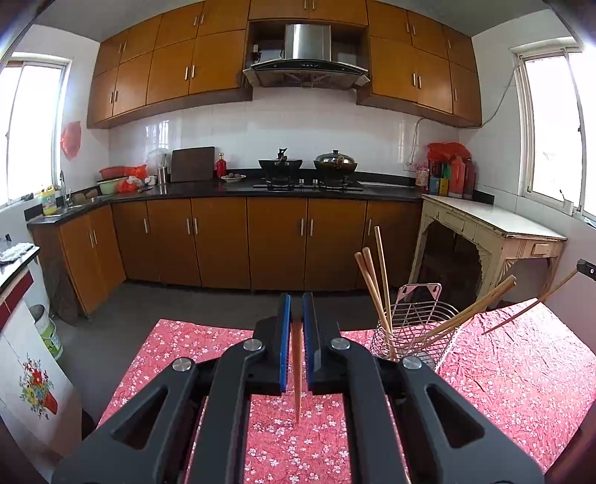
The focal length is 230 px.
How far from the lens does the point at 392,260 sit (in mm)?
1557

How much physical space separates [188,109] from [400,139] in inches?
75.63

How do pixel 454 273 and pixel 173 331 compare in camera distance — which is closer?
pixel 173 331

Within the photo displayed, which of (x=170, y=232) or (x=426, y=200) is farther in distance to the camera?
(x=170, y=232)

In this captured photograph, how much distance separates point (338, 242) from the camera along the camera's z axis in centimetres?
149.3

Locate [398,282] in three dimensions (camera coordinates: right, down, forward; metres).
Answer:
(0.783, 0.315, 1.639)

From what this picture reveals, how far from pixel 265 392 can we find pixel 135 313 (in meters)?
1.667

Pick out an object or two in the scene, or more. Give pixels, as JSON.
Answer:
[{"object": "wooden chopstick", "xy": [297, 372]}, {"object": "wire utensil holder", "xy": [417, 328]}, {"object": "red floral tablecloth", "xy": [522, 372]}]

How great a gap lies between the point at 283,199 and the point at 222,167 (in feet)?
2.435

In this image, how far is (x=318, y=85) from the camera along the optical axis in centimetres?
154.8

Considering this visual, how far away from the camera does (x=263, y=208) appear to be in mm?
1398

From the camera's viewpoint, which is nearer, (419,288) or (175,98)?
(419,288)

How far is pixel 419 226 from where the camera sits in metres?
1.448

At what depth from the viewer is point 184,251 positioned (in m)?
1.491

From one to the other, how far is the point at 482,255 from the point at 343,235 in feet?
2.899

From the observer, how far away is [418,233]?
1476 millimetres

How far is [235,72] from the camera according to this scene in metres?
1.238

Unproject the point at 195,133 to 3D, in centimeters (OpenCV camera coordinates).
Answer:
(-90.1, -95.3, 172.1)
